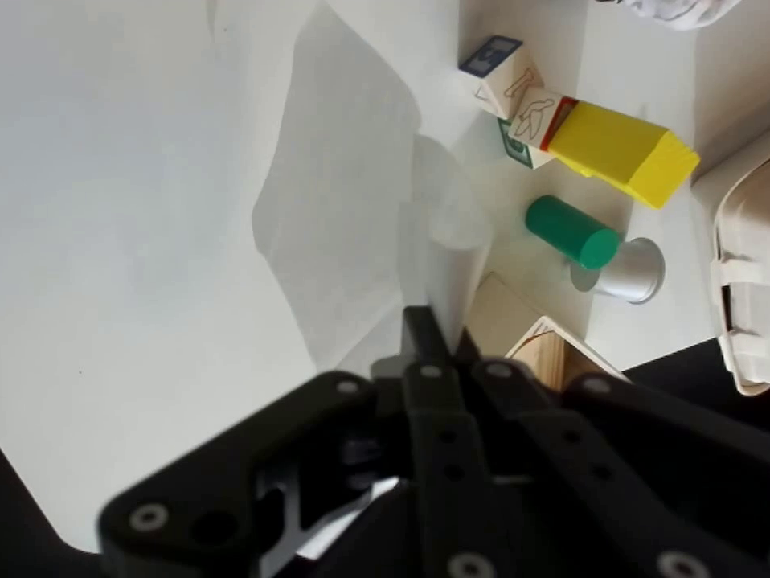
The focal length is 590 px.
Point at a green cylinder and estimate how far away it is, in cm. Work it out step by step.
Position in the image: (565, 228)
Edges: (527, 208), (612, 258)
Span in pixels = sqrt((612 - 527)^2 + (258 - 208)^2) = 99 px
True span: about 6.5 cm
Distance = focal length * true span / span in pixels = 590 * 6.5 / 99 = 38.7 cm
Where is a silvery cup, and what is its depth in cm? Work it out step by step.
Position in the image: (635, 272)
Edges: (588, 290), (664, 260)
Span in pixels = sqrt((664 - 588)^2 + (290 - 260)^2) = 82 px
True span: about 5.7 cm
Distance = focal length * true span / span in pixels = 590 * 5.7 / 82 = 41.0 cm
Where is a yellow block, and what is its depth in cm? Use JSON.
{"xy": [614, 151], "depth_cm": 28.0}
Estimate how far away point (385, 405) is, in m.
0.12
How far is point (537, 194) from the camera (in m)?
0.41
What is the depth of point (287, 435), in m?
0.11
